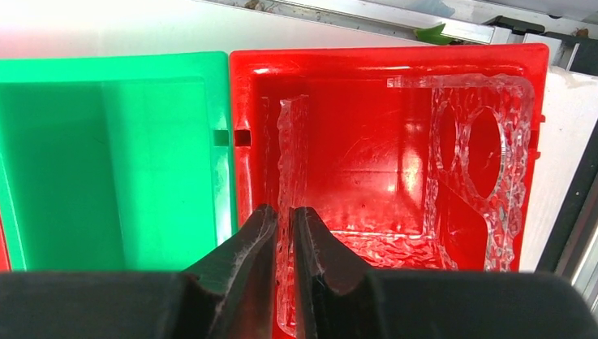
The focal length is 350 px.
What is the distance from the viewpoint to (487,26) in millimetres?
220

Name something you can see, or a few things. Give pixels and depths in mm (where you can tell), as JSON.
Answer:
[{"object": "clear textured holder", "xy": [470, 163]}, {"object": "green bin", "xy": [105, 155], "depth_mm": 227}]

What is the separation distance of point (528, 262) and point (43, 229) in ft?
0.952

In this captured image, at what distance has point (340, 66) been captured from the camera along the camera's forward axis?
135mm

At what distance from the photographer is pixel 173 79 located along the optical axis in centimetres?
14.6

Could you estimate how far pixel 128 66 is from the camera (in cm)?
14.4

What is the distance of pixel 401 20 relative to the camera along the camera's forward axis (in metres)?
0.227

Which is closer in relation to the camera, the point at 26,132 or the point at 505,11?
the point at 26,132

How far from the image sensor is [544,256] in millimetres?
233

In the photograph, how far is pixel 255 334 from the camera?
0.073 meters

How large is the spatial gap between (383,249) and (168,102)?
0.168 m

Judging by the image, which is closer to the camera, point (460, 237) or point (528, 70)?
point (528, 70)

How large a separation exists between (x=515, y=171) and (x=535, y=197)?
4.13 inches

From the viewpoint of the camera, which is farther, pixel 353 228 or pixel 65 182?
pixel 353 228

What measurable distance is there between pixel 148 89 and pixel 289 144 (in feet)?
0.371

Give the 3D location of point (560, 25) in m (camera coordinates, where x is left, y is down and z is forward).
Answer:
(-0.169, -0.093, 0.227)

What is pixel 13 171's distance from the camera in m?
0.162

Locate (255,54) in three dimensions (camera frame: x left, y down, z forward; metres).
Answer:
(0.017, -0.045, 0.137)
